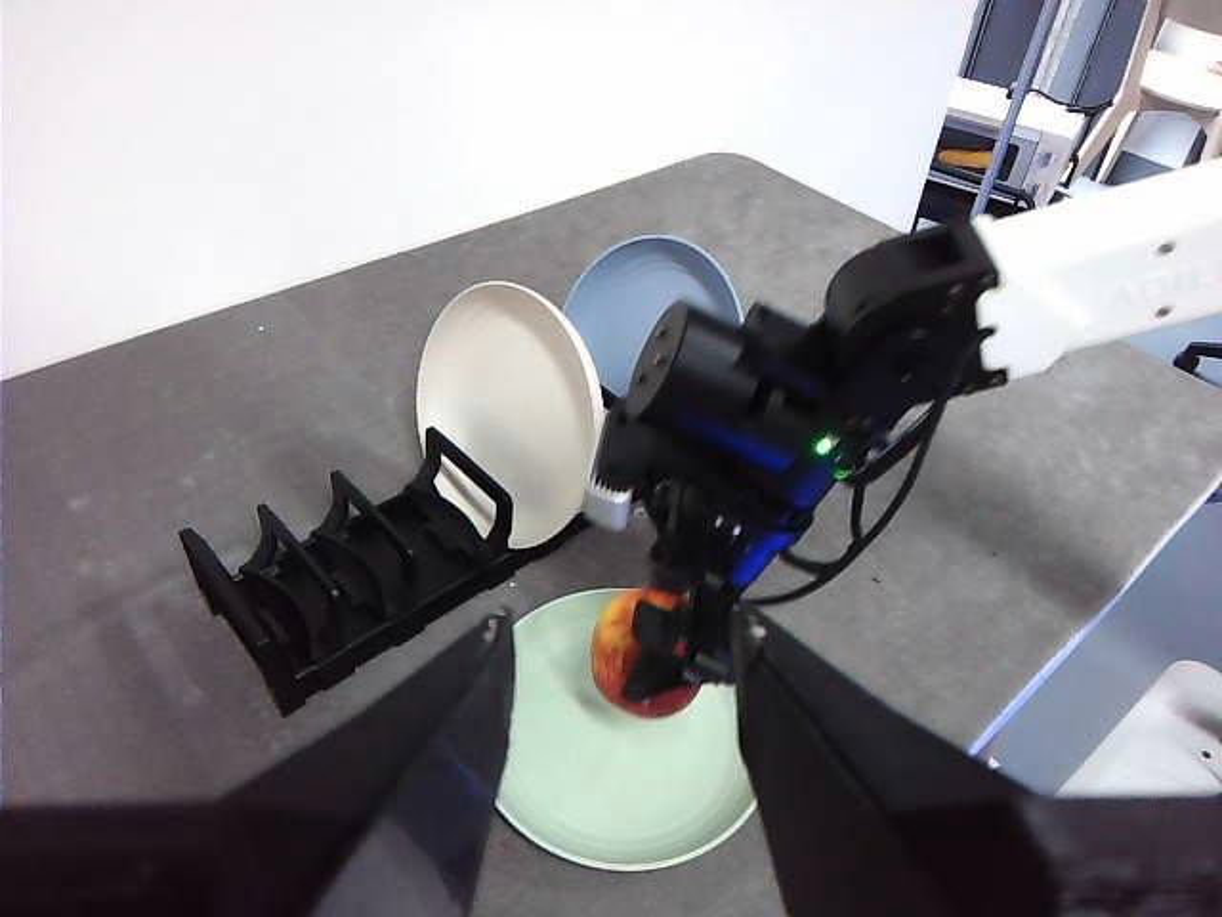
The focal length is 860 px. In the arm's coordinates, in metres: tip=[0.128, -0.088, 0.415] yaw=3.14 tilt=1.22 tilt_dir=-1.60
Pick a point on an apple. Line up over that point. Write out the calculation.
Apple: pixel (613, 648)
Where the gripper would land: below the image
Error right in the image ≈ 0.017 m
Error up in the image ≈ 0.241 m
Image right, in the arm's axes = (cos(yaw), sin(yaw)) = (cos(3.14), sin(3.14)) = (-1.000, 0.002)
Image up, in the arm's axes = (-sin(yaw), cos(yaw)) = (-0.002, -1.000)
Move = error right · image right + error up · image up = 0.017 · (-1.000, 0.002) + 0.241 · (-0.002, -1.000) = (-0.017, -0.241) m
New position = tip + move = (0.128, -0.088) + (-0.017, -0.241) = (0.111, -0.329) m
Length of the move = √((-0.017)² + (-0.241)²) = 0.242 m
Lined up before moving (within 0.02 m)? 0.242 ≥ 0.02, so no
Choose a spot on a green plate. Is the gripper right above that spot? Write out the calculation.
Green plate: pixel (602, 784)
Where the gripper would land: below the image
Error right in the image ≈ 0.015 m
Error up in the image ≈ 0.199 m
Image right, in the arm's axes = (cos(yaw), sin(yaw)) = (cos(3.14), sin(3.14)) = (-1.000, 0.002)
Image up, in the arm's axes = (-sin(yaw), cos(yaw)) = (-0.002, -1.000)
Move = error right · image right + error up · image up = 0.015 · (-1.000, 0.002) + 0.199 · (-0.002, -1.000) = (-0.015, -0.199) m
New position = tip + move = (0.128, -0.088) + (-0.015, -0.199) = (0.113, -0.287) m
Length of the move = √((-0.015)² + (-0.199)²) = 0.200 m
Lined up (within 0.02 m)? 0.200 ≥ 0.02, so no
